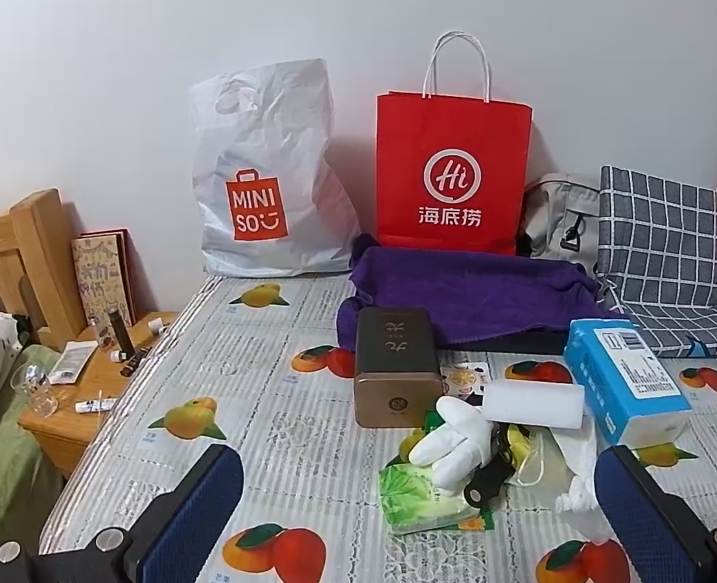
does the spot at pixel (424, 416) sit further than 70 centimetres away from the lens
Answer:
No.
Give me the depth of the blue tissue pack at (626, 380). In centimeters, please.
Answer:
35 centimetres.
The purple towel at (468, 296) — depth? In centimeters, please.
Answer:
60 centimetres.
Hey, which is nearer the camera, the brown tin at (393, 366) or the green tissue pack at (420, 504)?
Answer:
The green tissue pack.
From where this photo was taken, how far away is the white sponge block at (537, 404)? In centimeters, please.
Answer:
29 centimetres.
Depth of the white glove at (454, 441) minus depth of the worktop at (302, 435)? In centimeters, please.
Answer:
-7 centimetres.
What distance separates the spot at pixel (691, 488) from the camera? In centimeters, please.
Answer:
28 centimetres.
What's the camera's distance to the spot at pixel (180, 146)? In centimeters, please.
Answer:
73 centimetres.
